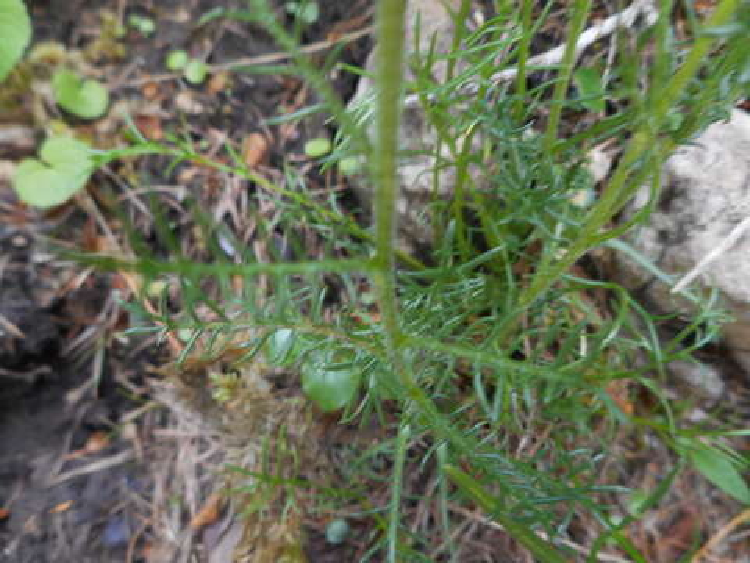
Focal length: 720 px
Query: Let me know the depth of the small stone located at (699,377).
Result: 21.2 centimetres
